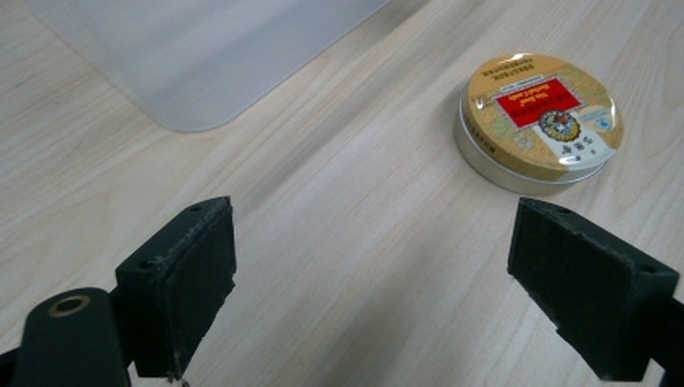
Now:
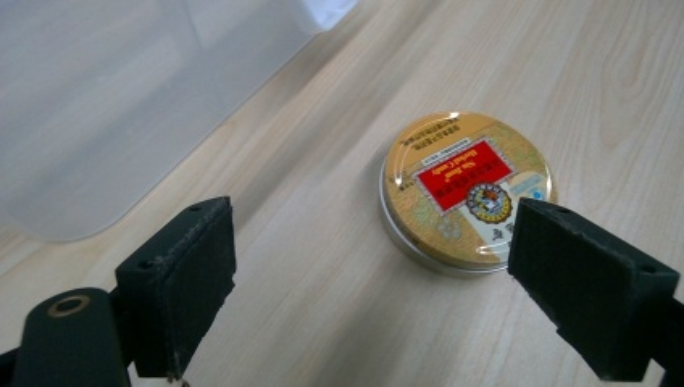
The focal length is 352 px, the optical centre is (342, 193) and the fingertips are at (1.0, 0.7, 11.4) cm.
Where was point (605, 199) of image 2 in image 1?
[665, 148]
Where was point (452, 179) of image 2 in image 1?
[527, 105]
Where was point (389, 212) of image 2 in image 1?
[468, 126]
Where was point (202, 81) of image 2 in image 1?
[299, 22]
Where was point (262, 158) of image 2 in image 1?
[351, 86]
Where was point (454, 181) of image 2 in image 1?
[528, 106]
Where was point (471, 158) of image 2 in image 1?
[544, 91]
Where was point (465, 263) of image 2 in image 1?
[537, 168]
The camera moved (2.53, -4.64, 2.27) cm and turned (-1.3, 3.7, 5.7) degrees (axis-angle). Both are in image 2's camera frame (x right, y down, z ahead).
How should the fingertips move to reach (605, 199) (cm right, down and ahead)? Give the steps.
Match in image 1: (665, 148)
Lens distortion: small
With the camera's turn undone = (665, 148) rotated by (1.3, -3.7, -5.7) degrees = (621, 113)
Disparity in y = 113 - 199 = -86 px
Pixels from centre = 113 - 193 = -80 px
Depth = (focal length * move down - pixels from centre * move ahead) / disparity = (352 * (-4.64) - (-80) * 2.27) / (-86) = (-1633.28 - (-181.6)) / (-86) = -1451.68 / (-86) = 16.9 cm
Right of the camera: about 12.8 cm
Down from the camera: about 0.3 cm
Offset = (right, down, depth) - fingertips = (12.8, 0.3, 16.9) - (1.0, 0.7, 11.4) = (11.8, -0.4, 5.5) cm
Is that point where the fingertips would close? no
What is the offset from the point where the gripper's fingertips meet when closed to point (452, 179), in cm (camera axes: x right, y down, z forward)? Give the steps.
Match in image 1: (527, 105)
Lens distortion: small
With the camera's turn undone = (527, 105) rotated by (1.3, -3.7, -5.7) degrees = (490, 83)
Disparity in y = 83 - 179 = -96 px
Pixels from centre = 83 - 193 = -110 px
Depth = (focal length * move down - pixels from centre * move ahead) / disparity = (352 * (-4.64) - (-110) * 2.27) / (-96) = (-1633.28 - (-249.7)) / (-96) = -1383.58 / (-96) = 14.4 cm
Right of the camera = (x - centre x) * depth / focal length = (452 - 342) * 14.4 / 352 = 4.5 cm
Down from the camera = (y - centre y) * depth / focal length = (179 - 193) * 14.4 / 352 = -0.6 cm
Offset = (right, down, depth) - fingertips = (4.5, -0.6, 14.4) - (1.0, 0.7, 11.4) = (3.5, -1.3, 3.0) cm
Is that point where the fingertips would close? no
